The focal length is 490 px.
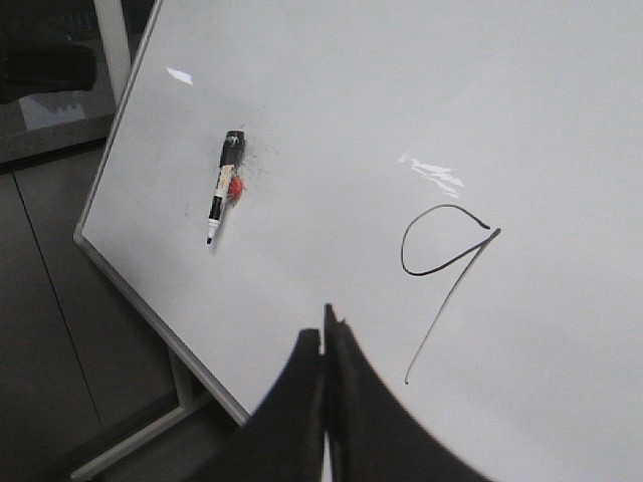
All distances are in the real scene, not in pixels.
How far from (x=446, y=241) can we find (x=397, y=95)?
15.2cm

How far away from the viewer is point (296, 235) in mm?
540

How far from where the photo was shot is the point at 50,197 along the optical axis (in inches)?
34.84

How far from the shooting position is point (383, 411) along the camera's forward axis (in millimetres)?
77

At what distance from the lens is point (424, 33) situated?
18.34 inches

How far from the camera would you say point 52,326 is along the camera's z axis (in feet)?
3.266

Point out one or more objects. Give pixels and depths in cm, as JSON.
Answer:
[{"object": "dark cabinet", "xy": [40, 331], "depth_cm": 98.3}, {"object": "marker", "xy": [223, 186], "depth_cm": 59.2}]

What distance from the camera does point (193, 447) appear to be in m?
1.291

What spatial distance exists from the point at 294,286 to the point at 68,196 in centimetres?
58.2

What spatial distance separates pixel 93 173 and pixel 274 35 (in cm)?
50.5

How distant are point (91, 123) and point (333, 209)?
0.574 m

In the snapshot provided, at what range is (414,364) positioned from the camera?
1.425 feet

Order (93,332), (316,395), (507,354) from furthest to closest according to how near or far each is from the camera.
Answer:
(93,332) → (507,354) → (316,395)

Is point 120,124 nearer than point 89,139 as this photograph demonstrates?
Yes

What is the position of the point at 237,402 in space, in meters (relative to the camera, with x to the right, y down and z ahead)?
(-0.093, 0.198, 0.570)

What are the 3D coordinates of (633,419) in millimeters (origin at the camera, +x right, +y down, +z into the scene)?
(205, 123, 324)

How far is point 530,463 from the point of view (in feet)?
1.189

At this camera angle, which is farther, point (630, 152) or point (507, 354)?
point (507, 354)
